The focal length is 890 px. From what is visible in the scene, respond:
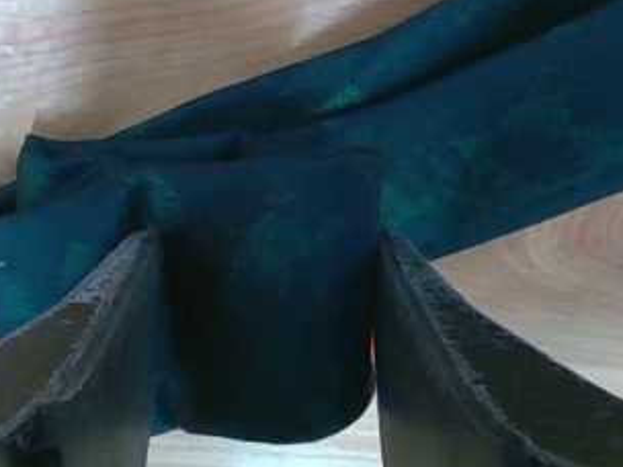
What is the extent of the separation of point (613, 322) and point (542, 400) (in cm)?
13.7

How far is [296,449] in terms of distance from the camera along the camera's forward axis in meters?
0.218

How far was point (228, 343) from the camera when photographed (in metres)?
0.146

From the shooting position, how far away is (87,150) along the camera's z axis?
0.538ft

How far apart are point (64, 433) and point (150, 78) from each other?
100 mm

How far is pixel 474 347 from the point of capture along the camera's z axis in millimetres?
99

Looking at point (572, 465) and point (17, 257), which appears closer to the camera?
point (572, 465)

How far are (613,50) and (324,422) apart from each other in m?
0.084

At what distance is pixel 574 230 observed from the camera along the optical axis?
19.7 cm

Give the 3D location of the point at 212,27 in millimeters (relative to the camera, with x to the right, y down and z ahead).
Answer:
(-18, -38, 159)

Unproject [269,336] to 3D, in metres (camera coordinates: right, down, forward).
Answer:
(-0.007, 0.016, 0.144)

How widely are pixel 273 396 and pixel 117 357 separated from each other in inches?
2.17

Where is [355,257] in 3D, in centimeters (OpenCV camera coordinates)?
(0.7, 0.3, 14.3)

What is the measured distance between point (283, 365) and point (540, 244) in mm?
77

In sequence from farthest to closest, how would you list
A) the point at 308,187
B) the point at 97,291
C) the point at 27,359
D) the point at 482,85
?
the point at 482,85 > the point at 308,187 > the point at 97,291 > the point at 27,359

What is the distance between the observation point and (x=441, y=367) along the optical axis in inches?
3.67

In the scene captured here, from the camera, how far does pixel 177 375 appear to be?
0.497 feet

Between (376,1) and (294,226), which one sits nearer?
(294,226)

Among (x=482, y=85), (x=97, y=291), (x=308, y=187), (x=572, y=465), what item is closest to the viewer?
(x=572, y=465)

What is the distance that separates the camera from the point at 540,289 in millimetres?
204

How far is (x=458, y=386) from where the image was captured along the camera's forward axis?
88mm

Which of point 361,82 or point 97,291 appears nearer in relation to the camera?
point 97,291

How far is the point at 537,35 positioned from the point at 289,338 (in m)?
0.072
